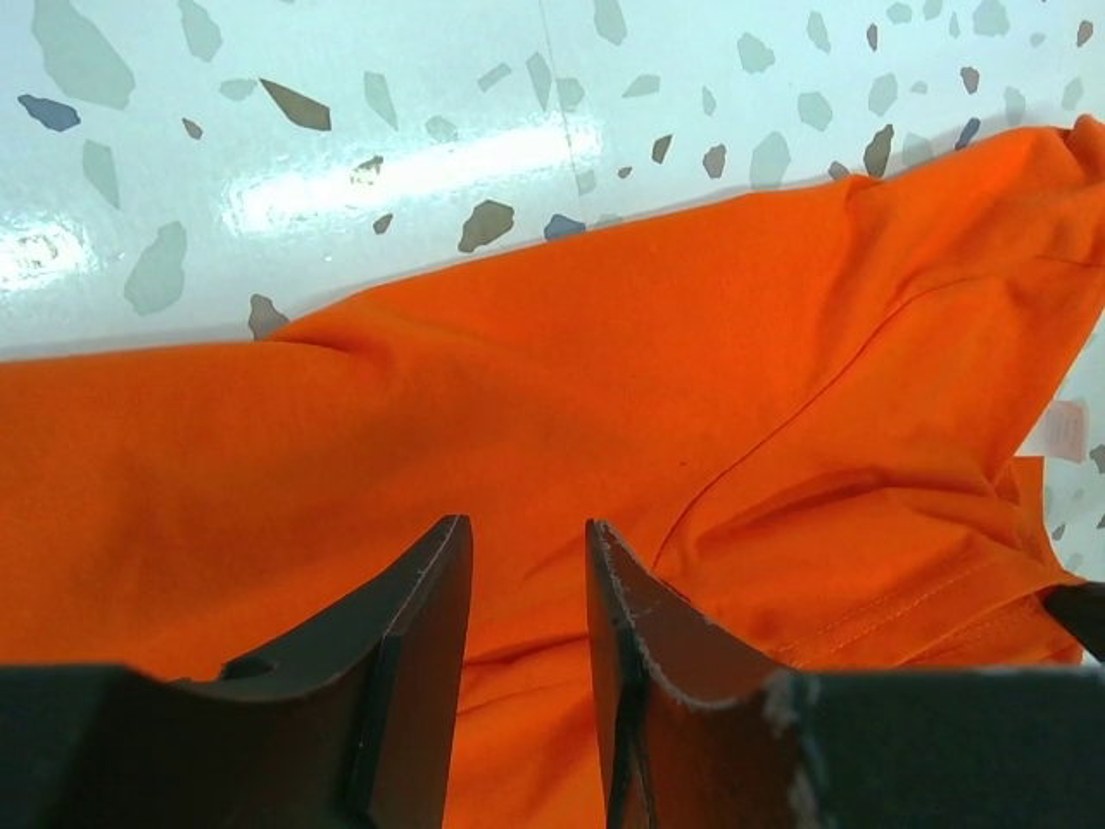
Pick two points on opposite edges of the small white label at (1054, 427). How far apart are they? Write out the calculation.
Real span ≈ 2.5 cm
Edges: (1051, 457), (1058, 400)
Span in pixels = sqrt((1058 - 1051)^2 + (457 - 400)^2) = 57 px
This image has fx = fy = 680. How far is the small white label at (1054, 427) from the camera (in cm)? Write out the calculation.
Depth = focal length * real span / span in pixels = 680 * 2.5 / 57 = 29.8 cm
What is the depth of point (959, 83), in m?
0.25
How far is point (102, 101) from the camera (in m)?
0.16
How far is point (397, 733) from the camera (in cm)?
7.7
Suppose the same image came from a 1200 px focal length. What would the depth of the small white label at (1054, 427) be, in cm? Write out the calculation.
Depth = focal length * real span / span in pixels = 1200 * 2.5 / 57 = 52.6 cm
